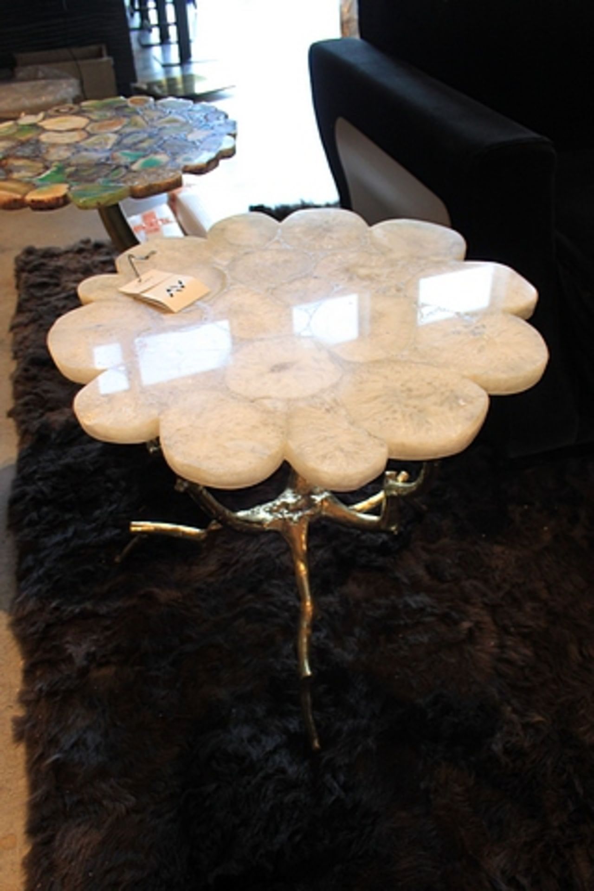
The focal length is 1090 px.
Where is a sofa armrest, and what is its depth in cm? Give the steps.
Pixel: (442, 147)
Opposite edges: (310, 49), (552, 229)
Apparent span = √((552 - 310)² + (229 - 49)²) = 302 px
Physical span ≈ 44.9 cm
Distance from the camera = focal length × physical span / apparent span = 1090 × 44.9 / 302 = 162.1 cm
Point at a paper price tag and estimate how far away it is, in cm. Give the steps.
Pixel: (165, 289)
Opposite edges: (122, 286), (208, 292)
Apparent span = √((208 - 122)² + (292 - 286)²) = 86 px
Physical span ≈ 11.4 cm
Distance from the camera = focal length × physical span / apparent span = 1090 × 11.4 / 86 = 144.5 cm
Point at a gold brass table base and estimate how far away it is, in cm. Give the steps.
Pixel: (296, 533)
Opposite edges: (130, 530), (424, 482)
Apparent span = √((424 - 130)² + (530 - 482)²) = 298 px
Physical span ≈ 40.3 cm
Distance from the camera = focal length × physical span / apparent span = 1090 × 40.3 / 298 = 147.4 cm
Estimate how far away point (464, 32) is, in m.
2.004
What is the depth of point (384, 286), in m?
1.461
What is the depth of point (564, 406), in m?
1.727
